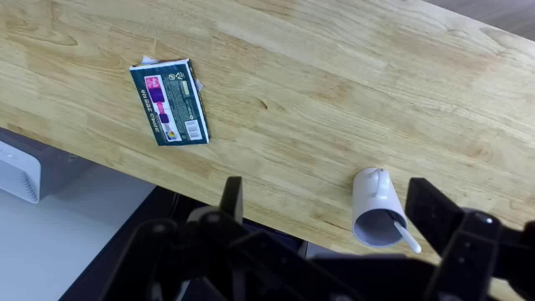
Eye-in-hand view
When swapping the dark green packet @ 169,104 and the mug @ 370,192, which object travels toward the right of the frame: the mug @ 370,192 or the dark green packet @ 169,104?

the dark green packet

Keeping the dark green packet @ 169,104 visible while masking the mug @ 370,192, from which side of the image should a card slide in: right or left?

right

